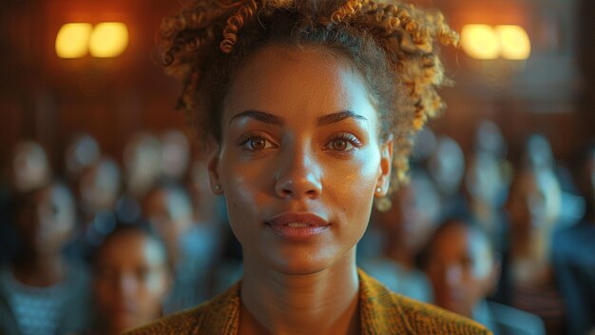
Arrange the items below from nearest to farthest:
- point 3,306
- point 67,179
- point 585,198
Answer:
point 3,306, point 585,198, point 67,179

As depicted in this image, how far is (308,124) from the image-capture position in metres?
1.17

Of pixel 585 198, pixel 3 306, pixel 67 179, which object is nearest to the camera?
pixel 3 306

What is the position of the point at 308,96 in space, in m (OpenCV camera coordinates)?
(0.02, -0.11, 1.18)

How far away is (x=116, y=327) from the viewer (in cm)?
269

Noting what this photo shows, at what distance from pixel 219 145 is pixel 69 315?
1945 millimetres

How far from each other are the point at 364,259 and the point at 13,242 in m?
1.66

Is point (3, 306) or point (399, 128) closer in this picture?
point (399, 128)

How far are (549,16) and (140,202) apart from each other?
4327 mm

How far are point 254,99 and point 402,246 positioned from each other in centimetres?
241

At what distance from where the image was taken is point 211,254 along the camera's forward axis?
4.13 m

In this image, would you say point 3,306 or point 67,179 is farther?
point 67,179

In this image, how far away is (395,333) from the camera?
127 centimetres

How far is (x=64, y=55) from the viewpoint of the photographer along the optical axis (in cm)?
514

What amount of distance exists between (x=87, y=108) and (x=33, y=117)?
50 cm

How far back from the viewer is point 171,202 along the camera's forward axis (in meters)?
4.04

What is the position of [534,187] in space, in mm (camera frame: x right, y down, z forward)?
(1125, 92, 3617)

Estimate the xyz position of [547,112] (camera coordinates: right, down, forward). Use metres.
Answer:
(2.30, -0.50, 7.03)

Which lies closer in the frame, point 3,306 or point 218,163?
point 218,163

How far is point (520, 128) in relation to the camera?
23.1 feet

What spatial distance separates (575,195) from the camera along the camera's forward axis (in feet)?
17.1

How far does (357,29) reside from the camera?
4.17ft

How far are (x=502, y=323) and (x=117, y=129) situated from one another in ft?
17.0
